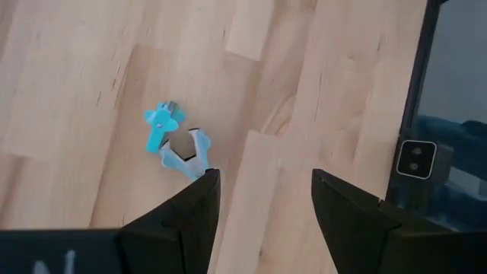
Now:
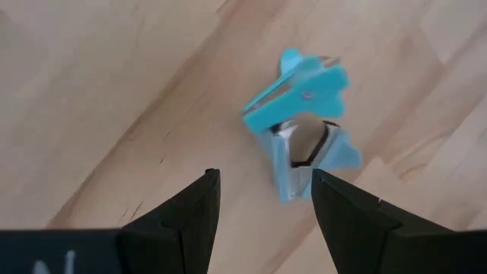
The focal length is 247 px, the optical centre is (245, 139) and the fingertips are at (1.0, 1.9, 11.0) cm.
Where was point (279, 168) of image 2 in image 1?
[172, 164]
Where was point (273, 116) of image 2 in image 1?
[156, 141]
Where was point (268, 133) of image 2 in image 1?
[158, 150]
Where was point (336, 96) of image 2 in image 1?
[170, 119]
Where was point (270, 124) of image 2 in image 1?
[157, 145]
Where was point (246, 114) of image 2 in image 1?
[146, 146]
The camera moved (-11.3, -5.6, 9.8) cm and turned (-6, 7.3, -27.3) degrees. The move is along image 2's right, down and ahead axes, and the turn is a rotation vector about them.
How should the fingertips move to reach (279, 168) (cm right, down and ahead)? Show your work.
Match in image 1: (172, 164)
Lens distortion: small
With the camera's turn undone = (172, 164) rotated by (6, -7.3, 27.3) degrees = (140, 94)
Parallax in x = 140 - 279 = -139 px
Pixels from centre = 140 - 245 = -105 px
Depth = (focal length × move right - pixels from centre × move ahead) / parallax = (247 × (-11.3) - (-105) × 9.8) / (-139) = (-2791.1 - (-1029)) / (-139) = -1762.1 / (-139) = 12.7 cm
Right of the camera = (x - centre x) × depth / focal length = (279 - 245) × 12.7 / 247 = 1.7 cm
Down from the camera = (y - centre y) × depth / focal length = (168 - 139) × 12.7 / 247 = 1.5 cm
From the fingertips = (right, down, depth) - fingertips = (1.7, 1.5, 12.7) - (1.0, 1.9, 11.0) = (0.7, -0.4, 1.7) cm
If I closed now, would that point be between the fingertips? no
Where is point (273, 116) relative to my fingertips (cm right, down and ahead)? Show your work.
Match in image 1: (156, 141)
Lens distortion: small
With the camera's turn undone = (156, 141) rotated by (6, -7.3, 27.3) degrees = (134, 64)
Parallax in x = 134 - 273 = -139 px
Pixels from centre = 134 - 245 = -111 px
Depth = (focal length × move right - pixels from centre × move ahead) / parallax = (247 × (-11.3) - (-111) × 9.8) / (-139) = (-2791.1 - (-1087.8)) / (-139) = -1703.3 / (-139) = 12.3 cm
Right of the camera = (x - centre x) × depth / focal length = (273 - 245) × 12.3 / 247 = 1.4 cm
Down from the camera = (y - centre y) × depth / focal length = (116 - 139) × 12.3 / 247 = -1.1 cm
From the fingertips = (right, down, depth) - fingertips = (1.4, -1.1, 12.3) - (1.0, 1.9, 11.0) = (0.4, -3.0, 1.3) cm
If I closed now, would that point be between the fingertips? no
